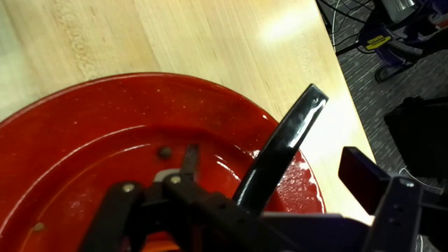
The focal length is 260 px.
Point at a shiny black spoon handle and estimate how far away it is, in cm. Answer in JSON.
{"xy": [261, 177], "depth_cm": 14.9}
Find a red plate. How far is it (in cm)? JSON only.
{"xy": [81, 140], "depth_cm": 15.8}
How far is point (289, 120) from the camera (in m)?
0.155
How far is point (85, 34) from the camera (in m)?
0.179
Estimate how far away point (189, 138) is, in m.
0.191
